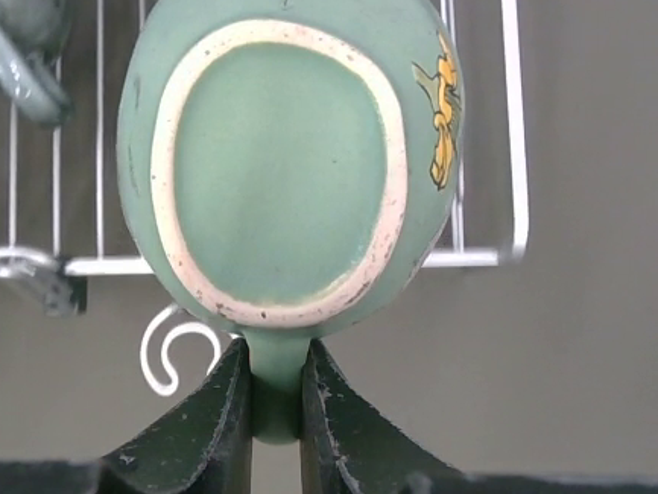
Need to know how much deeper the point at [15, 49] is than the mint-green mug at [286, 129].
0.154 m
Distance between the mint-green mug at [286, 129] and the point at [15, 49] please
0.210 m
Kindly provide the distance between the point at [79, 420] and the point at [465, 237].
0.253 m
